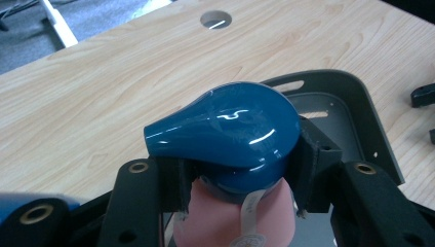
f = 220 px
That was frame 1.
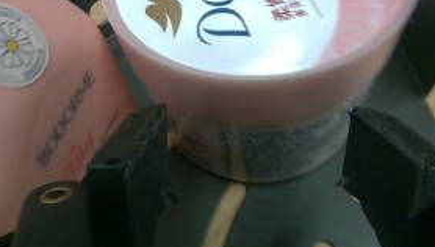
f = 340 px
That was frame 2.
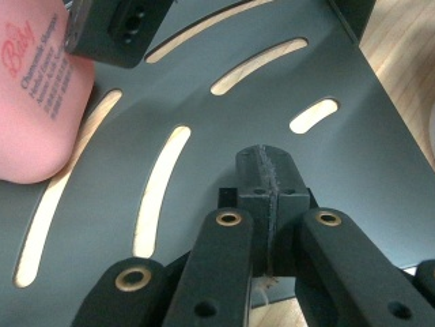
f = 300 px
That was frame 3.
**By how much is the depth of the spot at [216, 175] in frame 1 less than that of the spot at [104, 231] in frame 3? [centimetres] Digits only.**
2.1

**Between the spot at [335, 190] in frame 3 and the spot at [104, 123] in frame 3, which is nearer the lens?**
spot at [335, 190] in frame 3

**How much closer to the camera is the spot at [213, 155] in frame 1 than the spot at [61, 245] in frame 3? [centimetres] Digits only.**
2.7

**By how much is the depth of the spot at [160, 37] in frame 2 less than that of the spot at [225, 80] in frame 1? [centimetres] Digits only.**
18.8

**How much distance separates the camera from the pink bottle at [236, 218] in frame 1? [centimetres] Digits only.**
9.6

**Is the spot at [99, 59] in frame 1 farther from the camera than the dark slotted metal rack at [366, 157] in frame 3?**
yes

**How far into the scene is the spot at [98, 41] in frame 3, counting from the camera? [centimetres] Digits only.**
10.0

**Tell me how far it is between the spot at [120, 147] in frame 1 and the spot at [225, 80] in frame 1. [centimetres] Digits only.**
14.4

